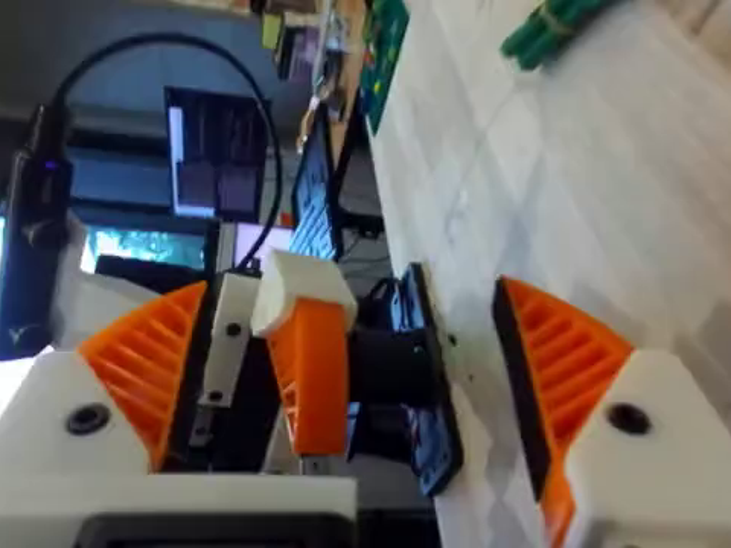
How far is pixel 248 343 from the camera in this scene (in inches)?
11.47

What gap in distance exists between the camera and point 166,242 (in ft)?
11.506

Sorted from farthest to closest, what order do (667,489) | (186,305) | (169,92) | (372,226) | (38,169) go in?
(169,92) > (372,226) > (38,169) > (186,305) > (667,489)

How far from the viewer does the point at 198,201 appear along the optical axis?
2.356 metres

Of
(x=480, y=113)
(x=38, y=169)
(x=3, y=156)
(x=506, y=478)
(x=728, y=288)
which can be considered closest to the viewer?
(x=728, y=288)

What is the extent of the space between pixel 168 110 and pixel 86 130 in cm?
181.3

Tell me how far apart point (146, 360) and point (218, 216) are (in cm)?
241.5

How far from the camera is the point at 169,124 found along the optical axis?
2028 millimetres

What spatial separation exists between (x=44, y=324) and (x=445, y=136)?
1.161ft

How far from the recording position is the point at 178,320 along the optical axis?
0.152 m

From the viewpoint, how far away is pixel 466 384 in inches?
16.40

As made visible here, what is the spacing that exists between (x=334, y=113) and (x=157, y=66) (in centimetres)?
223.7

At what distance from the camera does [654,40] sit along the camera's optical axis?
25.7 cm

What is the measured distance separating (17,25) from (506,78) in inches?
134.94

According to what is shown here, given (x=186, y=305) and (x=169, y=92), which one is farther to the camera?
(x=169, y=92)

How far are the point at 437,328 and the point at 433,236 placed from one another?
0.086 meters

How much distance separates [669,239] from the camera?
0.239 meters

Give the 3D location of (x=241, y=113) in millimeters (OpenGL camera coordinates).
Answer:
(-469, 607, -2076)

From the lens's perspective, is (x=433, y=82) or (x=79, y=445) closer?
(x=79, y=445)

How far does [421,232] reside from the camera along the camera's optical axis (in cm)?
54.6

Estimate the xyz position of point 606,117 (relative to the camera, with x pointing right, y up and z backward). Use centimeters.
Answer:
(12.2, 7.9, -28.6)

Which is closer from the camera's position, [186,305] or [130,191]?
[186,305]

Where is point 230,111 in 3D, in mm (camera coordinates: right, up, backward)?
(-505, 607, -2056)
